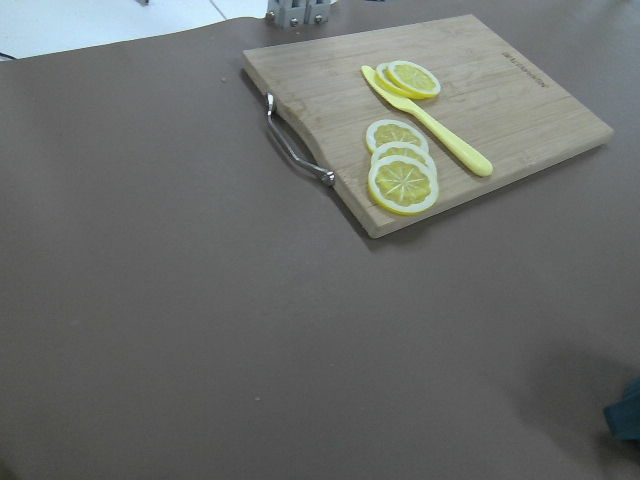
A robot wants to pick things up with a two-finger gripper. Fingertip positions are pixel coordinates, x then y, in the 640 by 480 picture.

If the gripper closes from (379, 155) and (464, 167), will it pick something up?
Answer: No

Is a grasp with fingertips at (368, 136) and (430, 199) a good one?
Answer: No

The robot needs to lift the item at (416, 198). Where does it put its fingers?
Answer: [[355, 169], [446, 189]]

